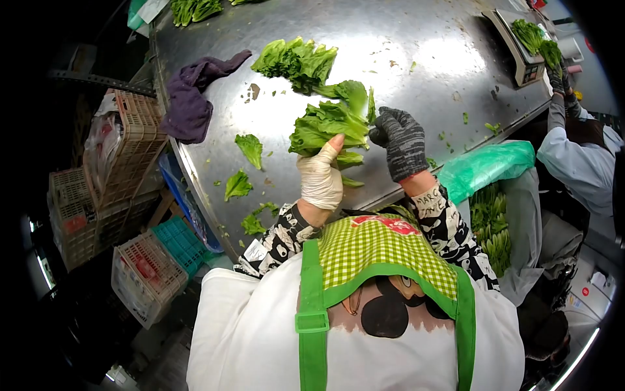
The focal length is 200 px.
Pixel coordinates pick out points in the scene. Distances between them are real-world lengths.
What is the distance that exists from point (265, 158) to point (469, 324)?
48.3cm

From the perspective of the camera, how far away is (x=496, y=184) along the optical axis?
1.601 ft

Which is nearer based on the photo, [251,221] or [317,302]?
[317,302]

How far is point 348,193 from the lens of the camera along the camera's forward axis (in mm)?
460

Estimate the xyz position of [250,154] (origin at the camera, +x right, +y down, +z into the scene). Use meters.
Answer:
(-0.170, -0.102, 0.437)

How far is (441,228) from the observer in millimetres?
283

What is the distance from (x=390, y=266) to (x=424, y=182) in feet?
0.539

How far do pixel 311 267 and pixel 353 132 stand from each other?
0.648ft

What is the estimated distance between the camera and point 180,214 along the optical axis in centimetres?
121.2

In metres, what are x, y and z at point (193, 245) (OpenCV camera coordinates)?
(-0.940, 0.346, 1.195)

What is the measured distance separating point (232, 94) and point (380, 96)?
0.363 metres

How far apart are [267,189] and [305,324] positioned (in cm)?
35.7

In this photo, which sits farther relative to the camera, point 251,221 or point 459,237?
point 251,221

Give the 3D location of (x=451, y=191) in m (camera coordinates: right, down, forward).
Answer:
(0.269, -0.014, 0.359)

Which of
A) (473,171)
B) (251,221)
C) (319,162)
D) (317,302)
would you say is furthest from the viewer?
(251,221)

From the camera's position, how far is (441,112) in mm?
415

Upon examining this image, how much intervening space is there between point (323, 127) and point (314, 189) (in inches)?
3.50

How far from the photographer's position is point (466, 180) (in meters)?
0.356

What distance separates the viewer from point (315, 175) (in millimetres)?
279

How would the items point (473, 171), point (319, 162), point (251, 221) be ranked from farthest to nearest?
1. point (251, 221)
2. point (473, 171)
3. point (319, 162)

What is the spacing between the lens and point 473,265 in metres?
0.240

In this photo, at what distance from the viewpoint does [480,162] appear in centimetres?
35.8
